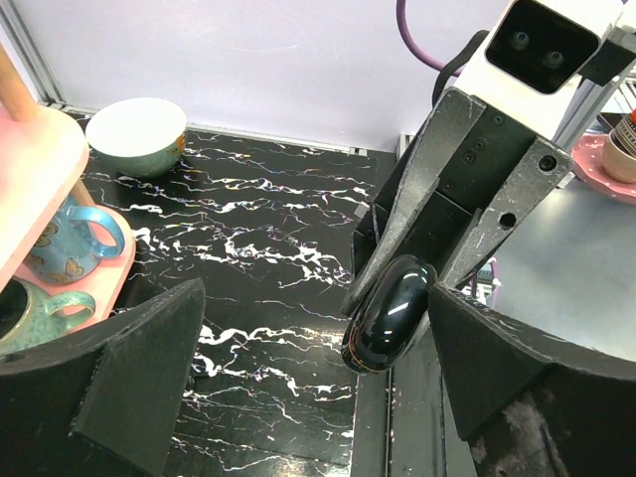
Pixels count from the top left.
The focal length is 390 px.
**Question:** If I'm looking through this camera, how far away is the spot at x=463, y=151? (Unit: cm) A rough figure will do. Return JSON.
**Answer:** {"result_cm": 21}

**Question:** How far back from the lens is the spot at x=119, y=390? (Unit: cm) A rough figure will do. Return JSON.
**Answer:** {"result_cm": 9}

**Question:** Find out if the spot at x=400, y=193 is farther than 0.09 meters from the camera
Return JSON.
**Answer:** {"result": true}

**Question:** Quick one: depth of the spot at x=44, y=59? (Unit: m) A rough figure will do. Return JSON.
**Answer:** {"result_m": 0.74}

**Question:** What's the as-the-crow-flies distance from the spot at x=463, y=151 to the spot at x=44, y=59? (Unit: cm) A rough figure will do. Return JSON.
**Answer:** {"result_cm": 87}

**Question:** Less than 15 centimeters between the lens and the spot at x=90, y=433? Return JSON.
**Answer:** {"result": true}

